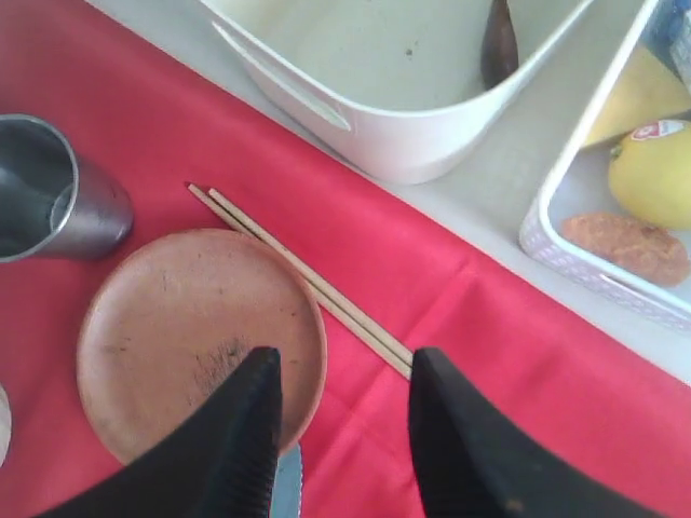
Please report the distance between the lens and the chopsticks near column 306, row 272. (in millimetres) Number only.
321
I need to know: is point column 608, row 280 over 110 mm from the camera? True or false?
true
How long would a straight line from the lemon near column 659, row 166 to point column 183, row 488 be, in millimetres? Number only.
279
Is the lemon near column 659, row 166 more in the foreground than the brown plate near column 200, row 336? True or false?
true
